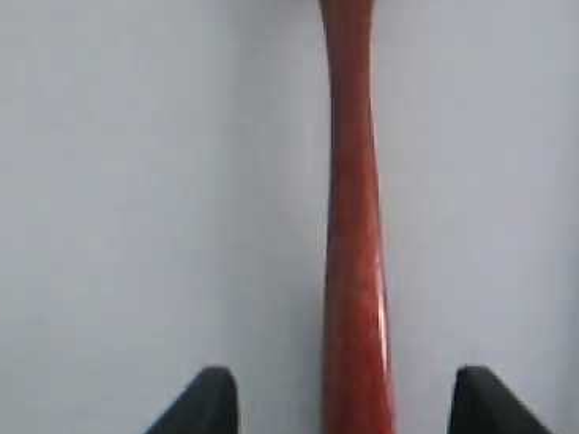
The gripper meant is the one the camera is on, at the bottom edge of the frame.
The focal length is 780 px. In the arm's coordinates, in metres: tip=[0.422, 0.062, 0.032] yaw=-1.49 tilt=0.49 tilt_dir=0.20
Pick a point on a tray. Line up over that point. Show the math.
Tray: pixel (89, 95)
Going straight down, the gripper lands at: (355, 394)
Error right in the image: about -0.061 m
Error up in the image: about 0.064 m
Image right, in the arm's axes = (cos(yaw), sin(yaw)) = (cos(-1.49), sin(-1.49)) = (0.081, -0.997)
Image up, in the arm's axes = (-sin(yaw), cos(yaw)) = (0.997, 0.081)
Move = error right * image right + error up * image up = -0.061 * (0.081, -0.997) + 0.064 * (0.997, 0.081) = (0.059, 0.066) m
Goal = tip + move = (0.422, 0.062) + (0.059, 0.066) = (0.481, 0.128) m
Distance to move = sqrt(0.059^2 + 0.066^2) = 0.089 m
Lined up before the move (within 0.02 m)? 0.089 >= 0.02, so no
